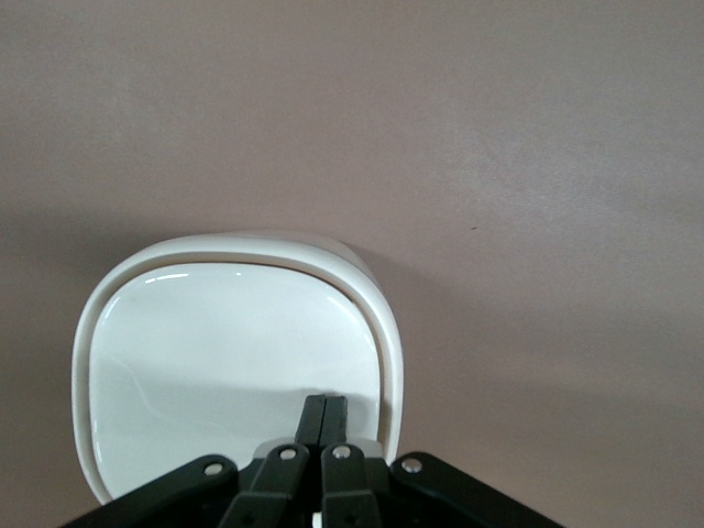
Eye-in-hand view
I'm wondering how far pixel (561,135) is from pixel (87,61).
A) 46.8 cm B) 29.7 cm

B) 29.7 cm

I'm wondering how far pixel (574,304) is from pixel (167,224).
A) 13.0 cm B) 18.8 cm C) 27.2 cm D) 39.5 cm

C) 27.2 cm

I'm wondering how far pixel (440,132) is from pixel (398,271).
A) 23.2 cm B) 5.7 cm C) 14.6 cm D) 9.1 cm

D) 9.1 cm

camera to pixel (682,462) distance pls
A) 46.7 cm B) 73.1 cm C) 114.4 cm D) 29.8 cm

D) 29.8 cm

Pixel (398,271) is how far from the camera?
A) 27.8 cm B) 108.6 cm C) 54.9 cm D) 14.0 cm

A) 27.8 cm

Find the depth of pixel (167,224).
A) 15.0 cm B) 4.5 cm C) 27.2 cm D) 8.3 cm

C) 27.2 cm

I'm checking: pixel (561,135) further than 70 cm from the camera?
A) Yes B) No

B) No

